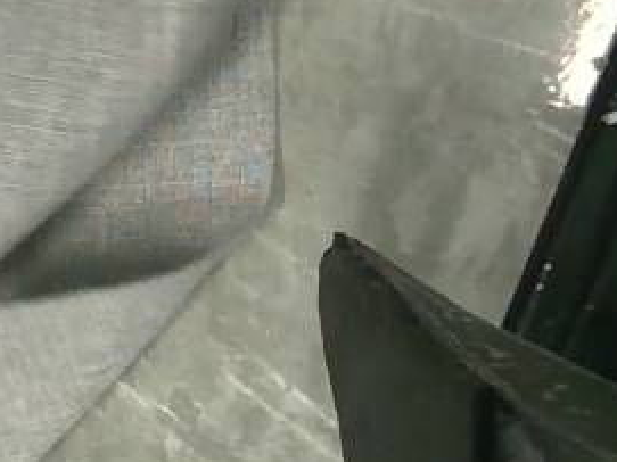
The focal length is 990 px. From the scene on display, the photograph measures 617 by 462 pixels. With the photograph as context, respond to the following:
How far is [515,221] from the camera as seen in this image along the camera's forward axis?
26.7cm

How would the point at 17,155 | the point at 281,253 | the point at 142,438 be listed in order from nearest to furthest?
the point at 17,155 < the point at 281,253 < the point at 142,438

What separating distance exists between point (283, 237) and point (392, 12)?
0.217 feet

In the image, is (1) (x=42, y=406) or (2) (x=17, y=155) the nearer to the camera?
(2) (x=17, y=155)

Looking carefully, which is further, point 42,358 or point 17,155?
point 42,358

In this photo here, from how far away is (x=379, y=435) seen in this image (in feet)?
0.403

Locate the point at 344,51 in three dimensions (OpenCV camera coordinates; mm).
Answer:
(9, -45, 250)

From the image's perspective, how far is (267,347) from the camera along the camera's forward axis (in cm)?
28.1

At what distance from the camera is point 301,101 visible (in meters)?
0.255

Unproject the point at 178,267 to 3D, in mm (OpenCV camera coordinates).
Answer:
(-36, 10, 273)

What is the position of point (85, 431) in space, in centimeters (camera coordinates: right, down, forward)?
(-6.7, 6.0, 29.3)

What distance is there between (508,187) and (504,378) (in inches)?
6.76

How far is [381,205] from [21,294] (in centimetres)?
10.2

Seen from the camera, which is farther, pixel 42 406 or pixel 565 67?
pixel 42 406

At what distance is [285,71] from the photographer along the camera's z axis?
0.828 ft

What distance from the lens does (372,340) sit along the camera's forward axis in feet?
0.409

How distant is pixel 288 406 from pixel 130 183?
0.078 meters

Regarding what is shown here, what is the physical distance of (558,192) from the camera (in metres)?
0.264

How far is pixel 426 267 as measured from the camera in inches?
10.71

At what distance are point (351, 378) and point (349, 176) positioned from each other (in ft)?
0.430

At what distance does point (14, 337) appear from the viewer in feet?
0.894

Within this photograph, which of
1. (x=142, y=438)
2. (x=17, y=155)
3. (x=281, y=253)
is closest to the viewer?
(x=17, y=155)

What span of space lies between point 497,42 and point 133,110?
0.091 m
